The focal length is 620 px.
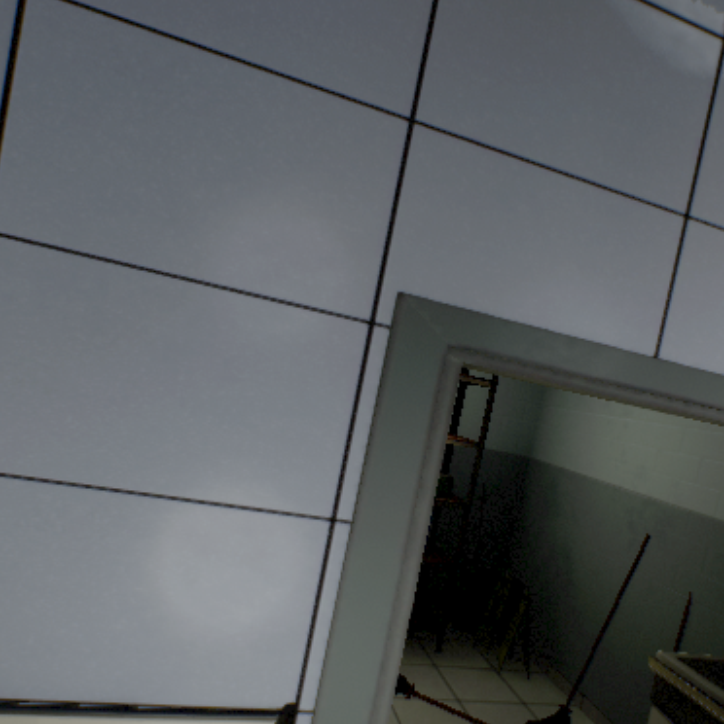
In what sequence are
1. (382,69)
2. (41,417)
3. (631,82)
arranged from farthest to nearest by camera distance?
1. (631,82)
2. (382,69)
3. (41,417)

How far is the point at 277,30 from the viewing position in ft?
4.88

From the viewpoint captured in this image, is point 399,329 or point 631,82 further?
point 631,82

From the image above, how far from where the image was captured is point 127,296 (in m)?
1.42

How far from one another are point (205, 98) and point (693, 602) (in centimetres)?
356

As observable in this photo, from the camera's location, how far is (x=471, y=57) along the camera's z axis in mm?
1578

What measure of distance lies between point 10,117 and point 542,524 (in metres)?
4.81

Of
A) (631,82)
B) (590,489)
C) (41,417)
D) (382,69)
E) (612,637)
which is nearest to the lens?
(41,417)

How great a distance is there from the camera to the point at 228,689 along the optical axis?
146cm

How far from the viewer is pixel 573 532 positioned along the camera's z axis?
4.70 meters

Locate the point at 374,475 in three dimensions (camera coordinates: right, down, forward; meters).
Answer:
(0.04, 0.28, 1.50)

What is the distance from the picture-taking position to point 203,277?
57.3 inches

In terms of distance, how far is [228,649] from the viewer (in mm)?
1461

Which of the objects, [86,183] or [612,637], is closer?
[86,183]

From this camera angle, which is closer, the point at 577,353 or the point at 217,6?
the point at 217,6

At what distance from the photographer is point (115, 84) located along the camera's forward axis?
4.67 feet

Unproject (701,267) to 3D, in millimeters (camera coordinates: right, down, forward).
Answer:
(969, -264, 1716)

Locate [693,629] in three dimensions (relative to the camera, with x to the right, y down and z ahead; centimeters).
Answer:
(193, 156, 330)

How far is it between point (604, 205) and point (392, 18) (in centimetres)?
69

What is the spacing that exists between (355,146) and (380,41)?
0.25m

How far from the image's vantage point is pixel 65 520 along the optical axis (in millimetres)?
1396

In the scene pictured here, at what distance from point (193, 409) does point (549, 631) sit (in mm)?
4282

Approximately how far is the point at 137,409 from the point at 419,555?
2.48 feet
